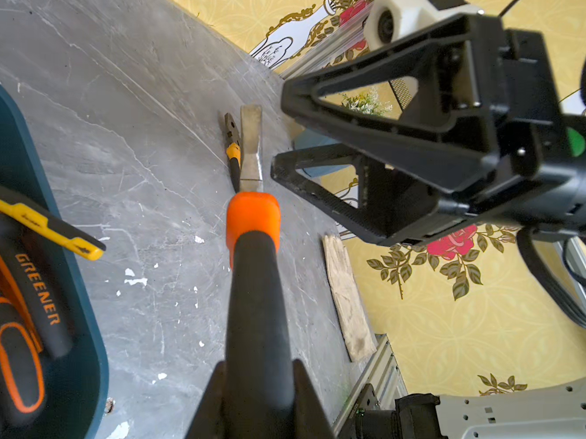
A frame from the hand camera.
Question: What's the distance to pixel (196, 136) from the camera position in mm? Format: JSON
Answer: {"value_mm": 413}

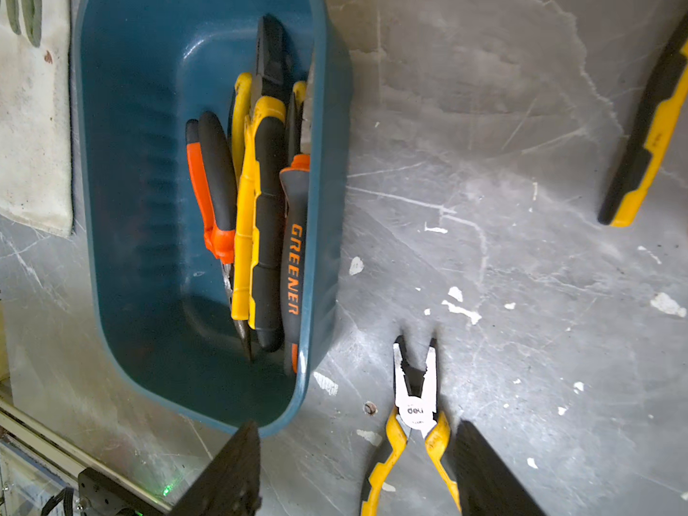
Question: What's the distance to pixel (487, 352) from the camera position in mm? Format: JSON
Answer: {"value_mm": 197}

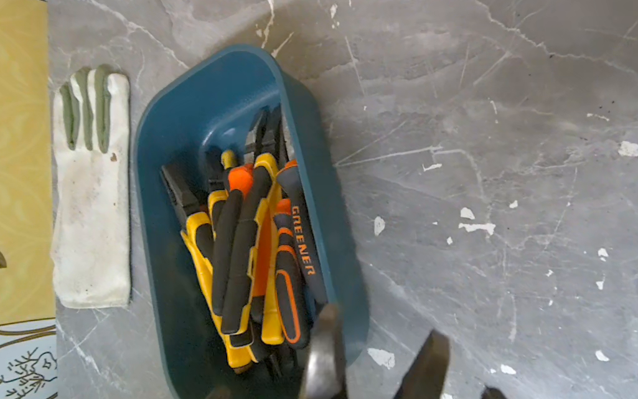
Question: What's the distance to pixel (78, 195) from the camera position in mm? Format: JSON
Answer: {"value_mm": 503}

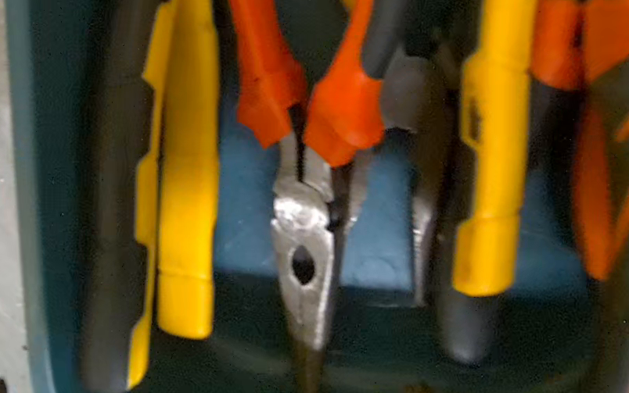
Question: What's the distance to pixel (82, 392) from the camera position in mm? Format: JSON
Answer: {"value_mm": 120}

